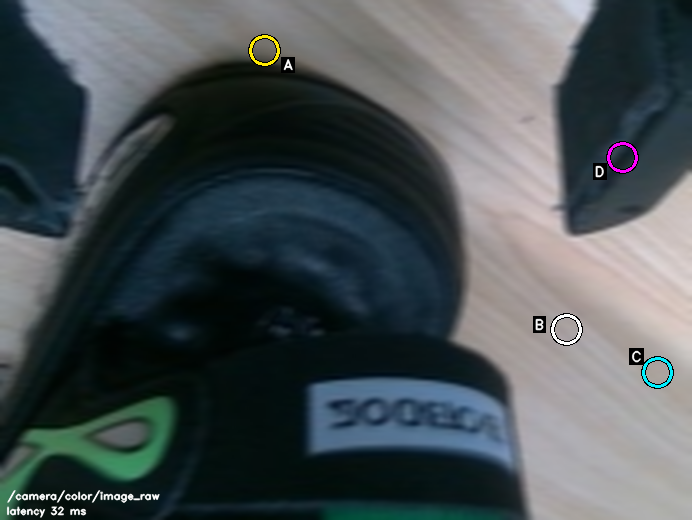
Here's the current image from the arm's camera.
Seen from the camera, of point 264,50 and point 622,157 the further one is point 264,50.
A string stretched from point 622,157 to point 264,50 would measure 7.2 centimetres.
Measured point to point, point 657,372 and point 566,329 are 3.1 centimetres apart.
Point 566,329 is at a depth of 16.8 centimetres.
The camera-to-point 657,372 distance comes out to 17.8 centimetres.
